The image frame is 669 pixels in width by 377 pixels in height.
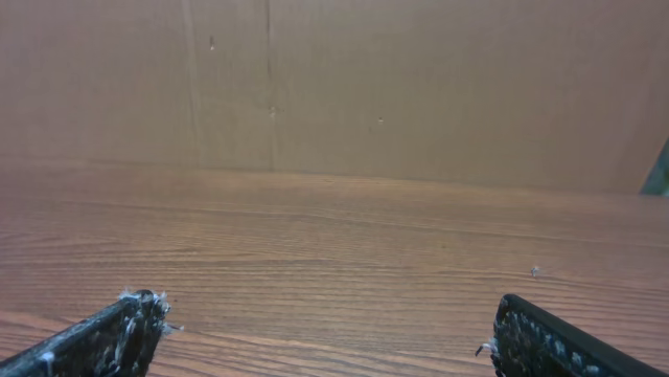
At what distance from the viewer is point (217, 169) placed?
66.3 centimetres

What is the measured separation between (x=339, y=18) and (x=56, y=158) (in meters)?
0.63

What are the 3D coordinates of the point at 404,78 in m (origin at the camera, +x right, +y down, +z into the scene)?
(0.122, -0.183, 0.571)

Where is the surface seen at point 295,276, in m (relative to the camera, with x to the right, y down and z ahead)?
(-0.041, 0.102, 0.384)

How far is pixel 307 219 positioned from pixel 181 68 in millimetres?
359

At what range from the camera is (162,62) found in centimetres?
59.6

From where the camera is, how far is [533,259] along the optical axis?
1.389ft

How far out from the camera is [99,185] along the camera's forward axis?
1.907 feet

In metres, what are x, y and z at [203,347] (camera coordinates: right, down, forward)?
(-0.113, 0.141, 0.298)

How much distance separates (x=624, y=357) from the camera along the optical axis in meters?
0.06

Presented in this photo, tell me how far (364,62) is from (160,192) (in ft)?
1.33

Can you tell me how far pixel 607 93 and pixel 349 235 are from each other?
488 millimetres

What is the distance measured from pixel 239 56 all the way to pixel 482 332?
1.765ft

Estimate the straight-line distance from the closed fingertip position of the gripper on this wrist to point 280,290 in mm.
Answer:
285

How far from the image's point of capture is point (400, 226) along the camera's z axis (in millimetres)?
487

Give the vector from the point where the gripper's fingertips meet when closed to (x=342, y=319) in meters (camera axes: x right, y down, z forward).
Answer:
(0.011, 0.094, 0.235)

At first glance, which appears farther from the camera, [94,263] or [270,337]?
[94,263]

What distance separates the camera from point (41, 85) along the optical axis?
2.073 feet

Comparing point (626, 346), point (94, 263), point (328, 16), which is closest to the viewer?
point (626, 346)

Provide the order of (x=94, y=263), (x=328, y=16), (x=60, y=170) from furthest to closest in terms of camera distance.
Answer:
(x=60, y=170) > (x=328, y=16) > (x=94, y=263)

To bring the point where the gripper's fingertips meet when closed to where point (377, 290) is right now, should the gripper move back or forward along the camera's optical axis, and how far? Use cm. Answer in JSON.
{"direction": "forward", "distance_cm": 27.2}

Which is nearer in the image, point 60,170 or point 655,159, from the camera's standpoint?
point 655,159

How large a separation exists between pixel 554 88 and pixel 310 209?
448 mm

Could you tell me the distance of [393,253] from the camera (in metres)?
0.43

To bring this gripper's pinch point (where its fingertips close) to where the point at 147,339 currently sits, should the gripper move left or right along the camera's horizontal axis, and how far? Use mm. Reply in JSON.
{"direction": "left", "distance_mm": 48}

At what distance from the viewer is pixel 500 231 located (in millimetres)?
478

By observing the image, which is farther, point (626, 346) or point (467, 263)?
point (467, 263)
